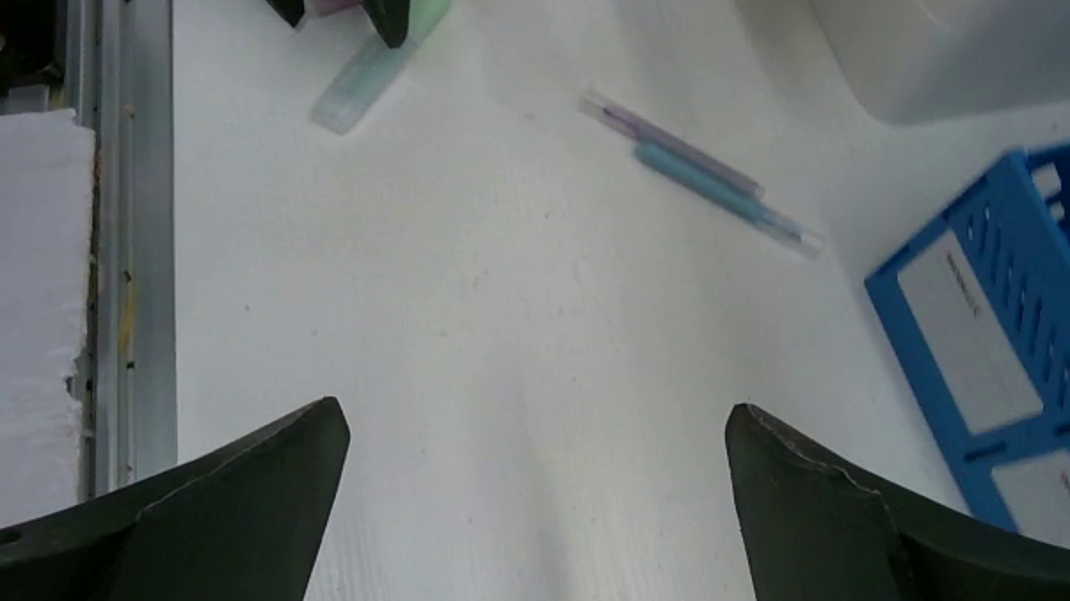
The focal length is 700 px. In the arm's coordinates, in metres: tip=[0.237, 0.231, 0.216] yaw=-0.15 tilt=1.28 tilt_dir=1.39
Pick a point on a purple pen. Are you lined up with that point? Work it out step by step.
Purple pen: pixel (683, 150)
Going straight down, the gripper lands at: (510, 535)
Offset right in the picture ≈ 0.091 m
Offset up in the picture ≈ 0.215 m
Picture right, in the arm's axes = (cos(yaw), sin(yaw)) = (cos(-0.15), sin(-0.15)) = (0.989, -0.149)
Picture up, in the arm's axes = (-sin(yaw), cos(yaw)) = (0.149, 0.989)
Move = offset right * picture right + offset up * picture up = 0.091 * (0.989, -0.149) + 0.215 * (0.149, 0.989) = (0.122, 0.199) m
Target = tip + move = (0.237, 0.231) + (0.122, 0.199) = (0.359, 0.430) m
Distance to move = sqrt(0.122^2 + 0.199^2) = 0.233 m
Lined up (within 0.02 m)? 0.233 >= 0.02, so no
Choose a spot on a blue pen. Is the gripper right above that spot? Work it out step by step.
Blue pen: pixel (724, 200)
Going straight down, the gripper lands at: (510, 535)
Offset right in the picture ≈ 0.113 m
Offset up in the picture ≈ 0.184 m
Picture right, in the arm's axes = (cos(yaw), sin(yaw)) = (cos(-0.15), sin(-0.15)) = (0.989, -0.149)
Picture up, in the arm's axes = (-sin(yaw), cos(yaw)) = (0.149, 0.989)
Move = offset right * picture right + offset up * picture up = 0.113 * (0.989, -0.149) + 0.184 * (0.149, 0.989) = (0.139, 0.165) m
Target = tip + move = (0.237, 0.231) + (0.139, 0.165) = (0.376, 0.396) m
Distance to move = sqrt(0.139^2 + 0.165^2) = 0.216 m
Lined up (within 0.02 m)? 0.216 >= 0.02, so no
